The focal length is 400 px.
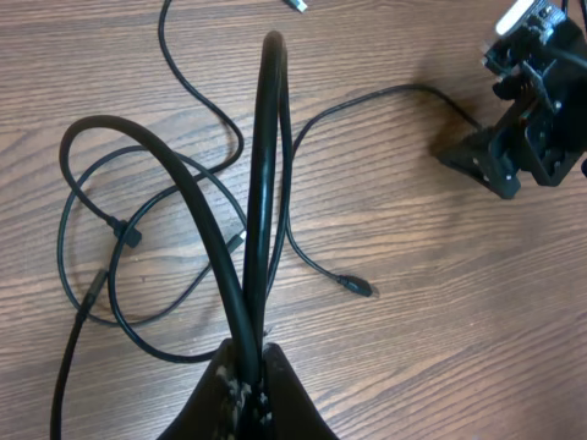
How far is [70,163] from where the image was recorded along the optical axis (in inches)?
12.57

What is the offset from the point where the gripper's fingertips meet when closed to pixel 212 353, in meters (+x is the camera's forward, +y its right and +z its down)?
(0.253, -0.063, 0.085)

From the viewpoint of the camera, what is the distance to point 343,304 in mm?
389

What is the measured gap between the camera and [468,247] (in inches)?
17.08

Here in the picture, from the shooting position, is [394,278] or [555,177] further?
[394,278]

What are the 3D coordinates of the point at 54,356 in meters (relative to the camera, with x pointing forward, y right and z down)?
(0.309, -0.197, 0.113)

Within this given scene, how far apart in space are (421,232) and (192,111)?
25.5 cm

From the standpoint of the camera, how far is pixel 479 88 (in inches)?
17.59

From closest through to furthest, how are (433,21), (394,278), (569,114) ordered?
1. (569,114)
2. (394,278)
3. (433,21)

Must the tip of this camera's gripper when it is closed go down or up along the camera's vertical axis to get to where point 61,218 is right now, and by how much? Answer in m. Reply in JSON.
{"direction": "up", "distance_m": 0.035}

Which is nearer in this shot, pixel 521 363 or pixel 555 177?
pixel 555 177

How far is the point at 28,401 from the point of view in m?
0.302

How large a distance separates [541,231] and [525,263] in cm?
4.1

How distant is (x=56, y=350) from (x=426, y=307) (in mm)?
346

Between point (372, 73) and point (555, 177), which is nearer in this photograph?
point (555, 177)

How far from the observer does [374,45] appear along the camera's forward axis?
41.1 centimetres

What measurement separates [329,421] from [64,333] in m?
0.253

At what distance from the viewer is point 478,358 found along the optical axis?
0.432 m

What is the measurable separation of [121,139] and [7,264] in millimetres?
138

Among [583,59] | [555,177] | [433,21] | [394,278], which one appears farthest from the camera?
[433,21]

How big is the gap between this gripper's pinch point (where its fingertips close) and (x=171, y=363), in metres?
0.277

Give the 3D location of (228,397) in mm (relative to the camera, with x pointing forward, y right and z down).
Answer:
(65, -11, 30)

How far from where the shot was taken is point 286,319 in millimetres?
371

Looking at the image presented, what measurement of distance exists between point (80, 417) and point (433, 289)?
35.0cm

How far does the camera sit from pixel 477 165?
374 mm

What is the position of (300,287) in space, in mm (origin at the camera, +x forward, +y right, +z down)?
(376, 5, 64)

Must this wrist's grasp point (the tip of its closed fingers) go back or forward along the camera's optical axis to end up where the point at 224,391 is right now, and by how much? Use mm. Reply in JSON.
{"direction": "back", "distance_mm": 28}
